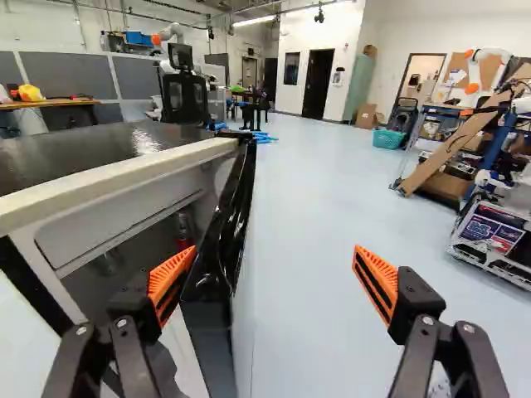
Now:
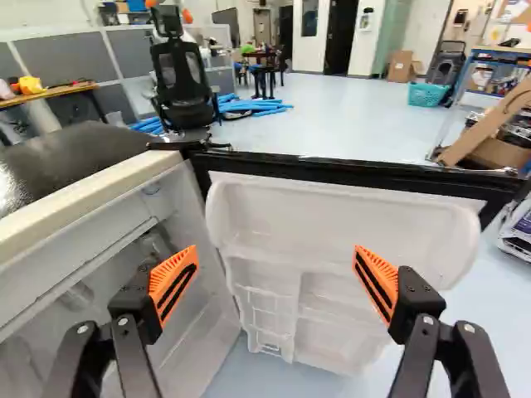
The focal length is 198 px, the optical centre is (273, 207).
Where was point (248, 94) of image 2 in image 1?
[236, 126]
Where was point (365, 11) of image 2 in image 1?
[337, 69]
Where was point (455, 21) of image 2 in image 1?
[410, 83]
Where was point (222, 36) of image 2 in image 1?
[220, 75]
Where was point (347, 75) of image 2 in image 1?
[322, 119]
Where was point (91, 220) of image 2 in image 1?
[172, 178]
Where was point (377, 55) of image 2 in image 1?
[347, 105]
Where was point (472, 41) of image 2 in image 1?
[423, 99]
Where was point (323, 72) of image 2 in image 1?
[302, 115]
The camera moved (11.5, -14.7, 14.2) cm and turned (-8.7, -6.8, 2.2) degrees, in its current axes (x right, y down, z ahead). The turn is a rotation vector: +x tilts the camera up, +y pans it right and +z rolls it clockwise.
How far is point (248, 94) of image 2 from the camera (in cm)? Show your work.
Match in image 1: (236, 126)
Lens distortion: small
Without the rotation = (236, 126) rotated by (8.7, 6.8, -2.2) degrees = (254, 91)
Parallax in x = 254 - 248 = 6 px, too small to triangulate
Depth by eye ≈ 434.5 cm
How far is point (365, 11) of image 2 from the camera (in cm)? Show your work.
Match in image 1: (337, 69)
Lens distortion: too large to triangulate
Depth by eye ≈ 512.2 cm
